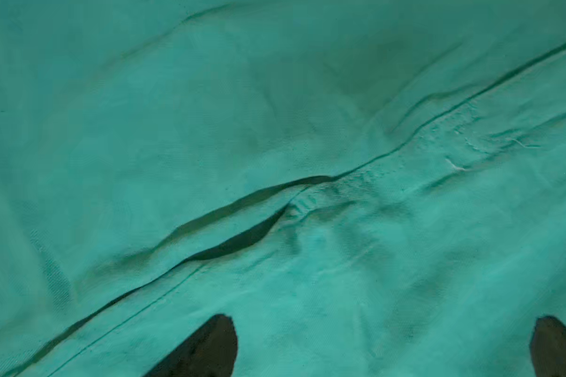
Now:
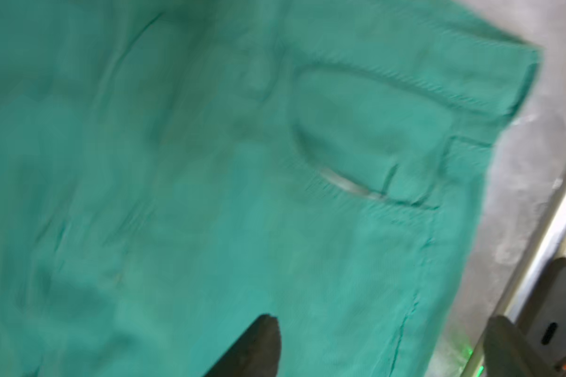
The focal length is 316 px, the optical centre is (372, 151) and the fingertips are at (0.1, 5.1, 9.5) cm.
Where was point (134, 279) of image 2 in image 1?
[481, 182]
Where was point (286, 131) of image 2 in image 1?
out of view
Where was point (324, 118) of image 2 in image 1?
out of view
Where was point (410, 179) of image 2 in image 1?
out of view
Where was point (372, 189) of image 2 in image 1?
out of view
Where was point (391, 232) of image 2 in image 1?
out of view
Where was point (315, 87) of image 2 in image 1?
out of view
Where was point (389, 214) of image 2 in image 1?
out of view
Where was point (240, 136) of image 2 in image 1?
out of view
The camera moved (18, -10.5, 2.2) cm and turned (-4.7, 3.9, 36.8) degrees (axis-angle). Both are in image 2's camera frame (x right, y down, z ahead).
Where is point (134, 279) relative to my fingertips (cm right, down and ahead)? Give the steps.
Match in image 1: (481, 182)
Lens distortion: small
Corrected for the turn = (481, 182) rotated by (4.7, -3.9, -36.8) degrees = (448, 94)
Disparity in x = 448 - 134 = 314 px
Pixels from centre = 448 - 372 = 76 px
Depth = (focal length · move right - pixels from centre · move ahead) / disparity = (316 · 18 - 76 · 2.2) / 314 = (5688 - 167.2) / 314 = 5520.8 / 314 = 17.6 cm
Right of the camera ≈ -13.3 cm
Down from the camera ≈ 6.6 cm
Offset = (right, down, depth) - fingertips = (-13.3, 6.6, 17.6) - (0.1, 5.1, 9.5) = (-13.4, 1.5, 8.1) cm
Between the fingers? no
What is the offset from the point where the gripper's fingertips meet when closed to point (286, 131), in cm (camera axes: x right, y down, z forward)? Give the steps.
Match in image 1: out of view, so can't triangulate
Estimated depth ≈ 17.5 cm
Right of the camera = (x - centre x) · depth / focal length = (286 - 372) · 17.5 / 316 = -4.8 cm
Down from the camera = (y - centre y) · depth / focal length = (131 - 151) · 17.5 / 316 = -1.1 cm
Offset = (right, down, depth) - fingertips = (-4.8, -1.1, 17.5) - (0.1, 5.1, 9.5) = (-4.9, -6.2, 8.0) cm
Between the fingers? no
